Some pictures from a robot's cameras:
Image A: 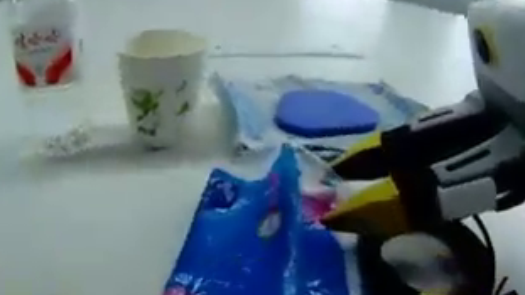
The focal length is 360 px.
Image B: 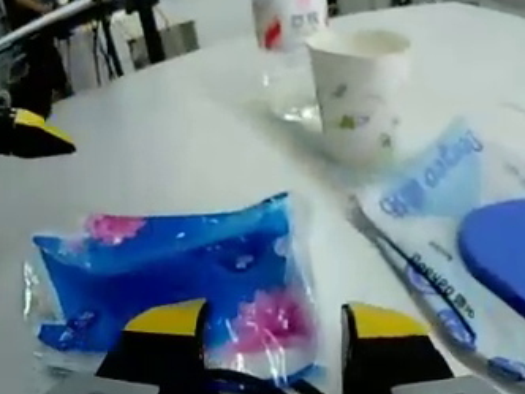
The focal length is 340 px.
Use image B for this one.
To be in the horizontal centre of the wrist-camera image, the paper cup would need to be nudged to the left.
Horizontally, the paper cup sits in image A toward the left.
